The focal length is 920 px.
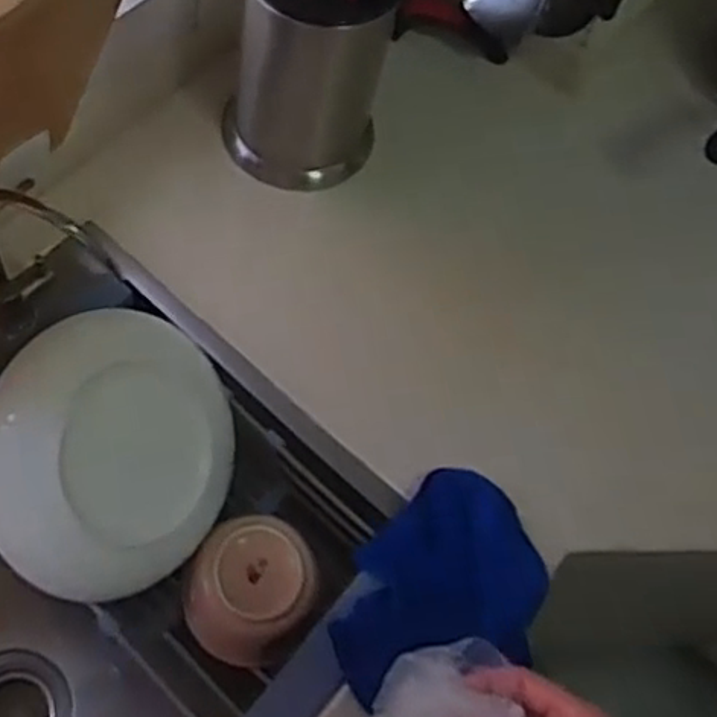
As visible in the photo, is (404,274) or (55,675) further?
(404,274)

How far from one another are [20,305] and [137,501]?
0.726 feet

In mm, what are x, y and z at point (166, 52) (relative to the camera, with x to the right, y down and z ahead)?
(-199, -318, 904)

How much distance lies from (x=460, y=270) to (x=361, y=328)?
144 mm

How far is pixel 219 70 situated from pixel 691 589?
1106 millimetres

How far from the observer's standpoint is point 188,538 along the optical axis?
765 mm

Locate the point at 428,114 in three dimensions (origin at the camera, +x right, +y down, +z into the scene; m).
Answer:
(0.083, -0.293, 1.085)

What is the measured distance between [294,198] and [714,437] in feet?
1.720

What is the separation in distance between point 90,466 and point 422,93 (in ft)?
2.014

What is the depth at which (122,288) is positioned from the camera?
0.845 m

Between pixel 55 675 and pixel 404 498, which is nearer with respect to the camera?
pixel 404 498

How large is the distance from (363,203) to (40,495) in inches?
23.07

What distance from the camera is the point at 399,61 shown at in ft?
3.463

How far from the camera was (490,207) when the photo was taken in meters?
1.115

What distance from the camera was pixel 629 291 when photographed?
107.5 centimetres

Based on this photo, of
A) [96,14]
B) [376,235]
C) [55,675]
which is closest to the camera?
[96,14]

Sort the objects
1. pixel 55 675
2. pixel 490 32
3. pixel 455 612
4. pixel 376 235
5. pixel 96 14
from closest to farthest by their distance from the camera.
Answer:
pixel 96 14 < pixel 455 612 < pixel 55 675 < pixel 490 32 < pixel 376 235

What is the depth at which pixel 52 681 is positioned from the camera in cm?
91.6

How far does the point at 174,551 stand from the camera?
2.494 feet

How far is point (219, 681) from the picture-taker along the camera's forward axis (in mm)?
845

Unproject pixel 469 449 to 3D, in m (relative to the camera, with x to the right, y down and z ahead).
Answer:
(0.129, 0.101, 1.198)

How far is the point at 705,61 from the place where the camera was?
1021 millimetres

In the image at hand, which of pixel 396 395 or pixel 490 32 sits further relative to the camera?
pixel 396 395
